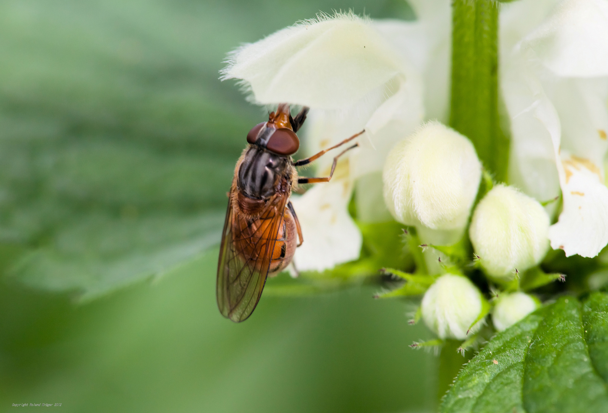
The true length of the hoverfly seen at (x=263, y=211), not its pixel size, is 0.01m.
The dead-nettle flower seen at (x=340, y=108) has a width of 0.01m.
